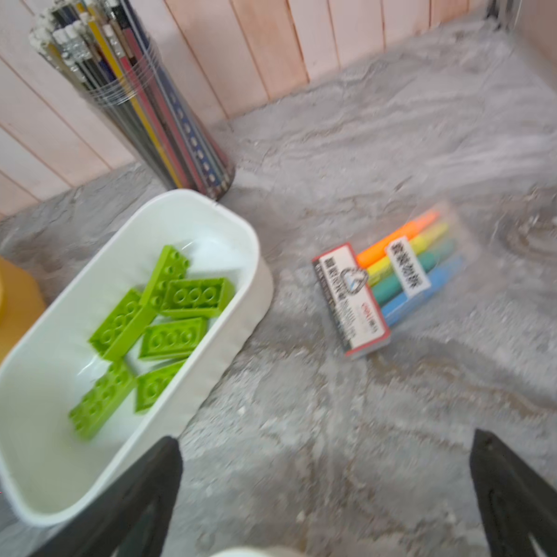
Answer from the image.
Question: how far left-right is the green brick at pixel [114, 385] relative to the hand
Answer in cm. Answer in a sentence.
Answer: To be in line with the green brick at pixel [114, 385], the fingertips should slide 19.1 cm to the left.

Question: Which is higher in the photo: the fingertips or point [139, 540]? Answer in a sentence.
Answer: In the photo, the fingertips appear higher than point [139, 540].

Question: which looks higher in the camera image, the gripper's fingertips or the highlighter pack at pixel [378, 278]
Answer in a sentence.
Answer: The highlighter pack at pixel [378, 278] is higher in the camera image.

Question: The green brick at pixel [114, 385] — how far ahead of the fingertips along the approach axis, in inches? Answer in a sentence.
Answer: Looking down the gripper's axis, the fingertips are behind the green brick at pixel [114, 385] by 6.2 in.

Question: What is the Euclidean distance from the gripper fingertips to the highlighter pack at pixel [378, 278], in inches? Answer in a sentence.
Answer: The highlighter pack at pixel [378, 278] sits 7.5 in from the gripper's fingertips.

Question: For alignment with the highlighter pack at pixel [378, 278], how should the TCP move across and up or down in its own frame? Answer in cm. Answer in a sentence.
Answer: The alignment correction needed for the highlighter pack at pixel [378, 278] in gripper coordinates is 5.2 cm to the right and 3.7 cm down.

